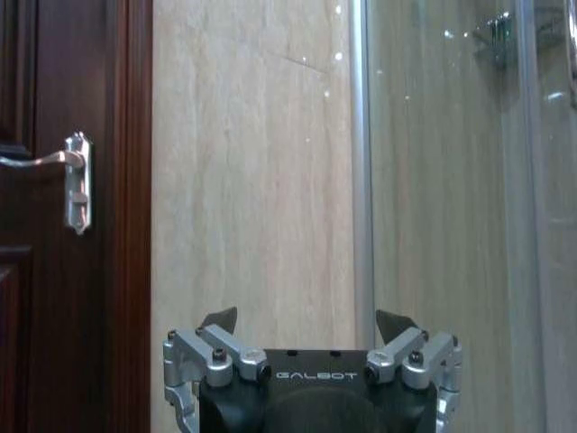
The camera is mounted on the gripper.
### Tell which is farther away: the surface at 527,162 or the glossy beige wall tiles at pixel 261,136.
glossy beige wall tiles at pixel 261,136

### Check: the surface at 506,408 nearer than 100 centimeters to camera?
yes

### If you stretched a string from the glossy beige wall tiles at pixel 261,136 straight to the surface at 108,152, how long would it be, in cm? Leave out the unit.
31.2

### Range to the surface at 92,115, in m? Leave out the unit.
0.607

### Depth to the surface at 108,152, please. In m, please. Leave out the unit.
0.563

